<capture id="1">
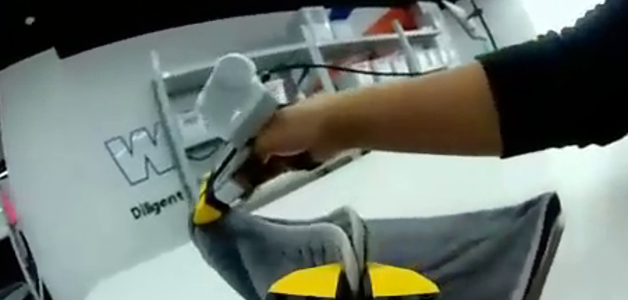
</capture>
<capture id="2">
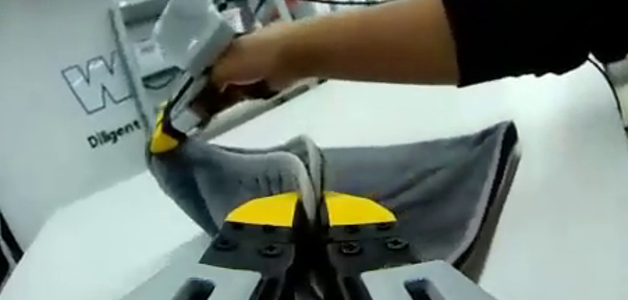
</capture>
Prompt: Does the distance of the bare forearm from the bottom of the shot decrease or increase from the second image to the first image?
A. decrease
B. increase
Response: A

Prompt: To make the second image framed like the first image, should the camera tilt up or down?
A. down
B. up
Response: B

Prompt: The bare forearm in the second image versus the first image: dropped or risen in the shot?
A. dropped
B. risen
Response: B

